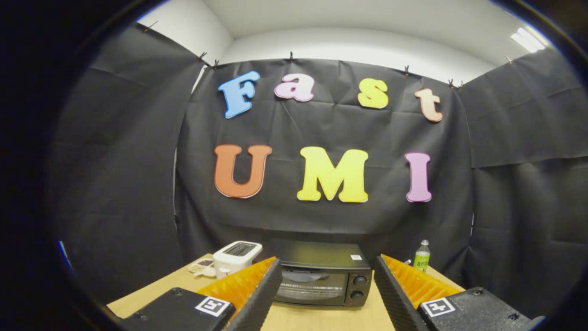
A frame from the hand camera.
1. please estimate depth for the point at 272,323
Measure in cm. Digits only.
34.4
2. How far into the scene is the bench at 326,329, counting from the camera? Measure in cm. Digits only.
31.2
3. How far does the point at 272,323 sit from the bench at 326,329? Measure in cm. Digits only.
15.1
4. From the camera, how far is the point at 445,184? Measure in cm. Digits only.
82.9
